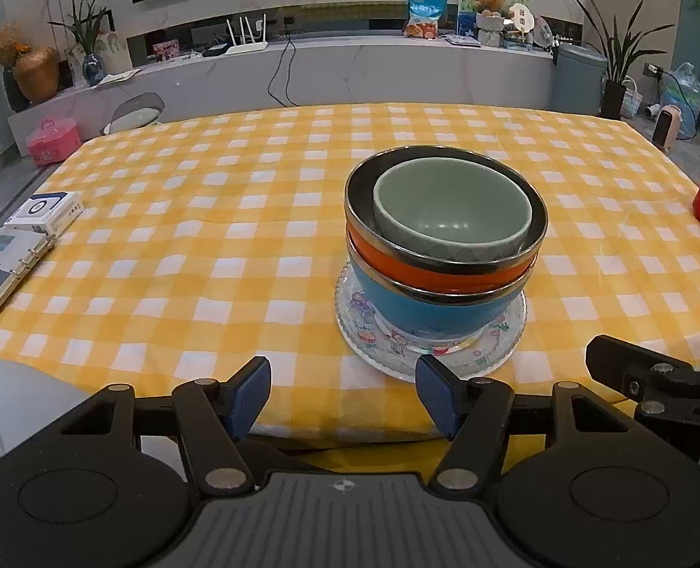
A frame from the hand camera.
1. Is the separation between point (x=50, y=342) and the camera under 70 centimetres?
Yep
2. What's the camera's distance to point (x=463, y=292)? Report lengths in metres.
0.197 metres
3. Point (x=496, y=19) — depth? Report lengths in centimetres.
144.4 centimetres
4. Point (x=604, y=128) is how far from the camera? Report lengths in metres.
0.585 metres
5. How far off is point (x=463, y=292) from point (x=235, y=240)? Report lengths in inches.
9.9 inches
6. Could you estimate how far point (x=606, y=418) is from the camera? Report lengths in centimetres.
7.3 centimetres
